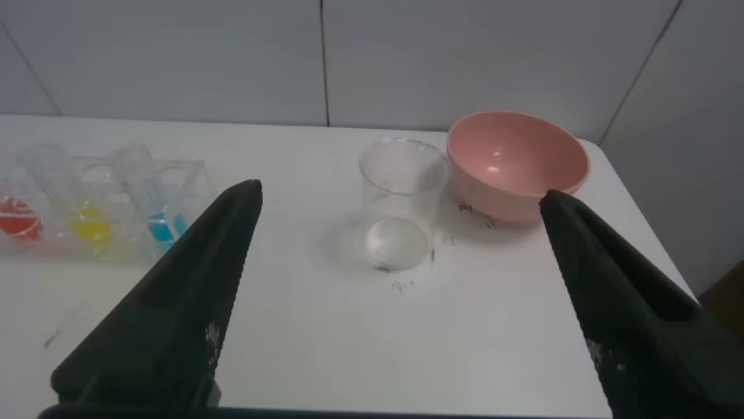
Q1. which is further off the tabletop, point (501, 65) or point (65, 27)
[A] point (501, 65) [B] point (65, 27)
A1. [B] point (65, 27)

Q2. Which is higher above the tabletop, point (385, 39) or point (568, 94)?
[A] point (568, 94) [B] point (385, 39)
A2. [B] point (385, 39)

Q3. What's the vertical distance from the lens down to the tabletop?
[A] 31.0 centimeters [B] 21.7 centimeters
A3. [A] 31.0 centimeters

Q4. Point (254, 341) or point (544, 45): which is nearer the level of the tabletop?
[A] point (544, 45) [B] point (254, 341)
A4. [B] point (254, 341)

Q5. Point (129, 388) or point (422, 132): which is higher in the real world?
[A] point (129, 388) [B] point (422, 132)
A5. [A] point (129, 388)

